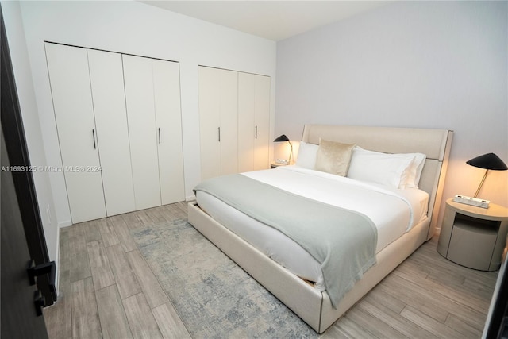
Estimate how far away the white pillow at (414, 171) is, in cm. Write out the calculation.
Edge pixels: (411, 153), (417, 187)
True span ≈ 37.9 cm
Span in the image = sqrt((417 - 411)^2 + (187 - 153)^2) = 35 px
Focal length ≈ 240 px
Depth = focal length * true span / span in the image = 240 * 37.9 / 35 = 259.9 cm
